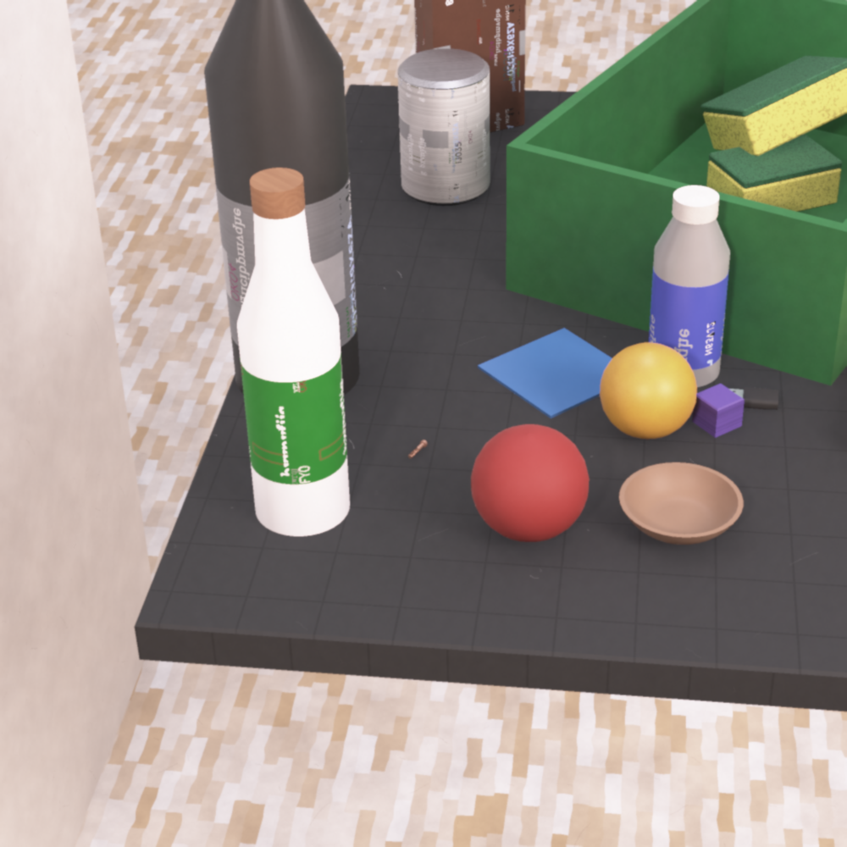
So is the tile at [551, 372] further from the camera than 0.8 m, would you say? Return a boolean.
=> true
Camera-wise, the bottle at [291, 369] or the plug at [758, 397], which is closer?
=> bottle
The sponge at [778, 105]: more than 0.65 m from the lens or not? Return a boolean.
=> true
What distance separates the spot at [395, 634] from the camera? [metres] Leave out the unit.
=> 1.005
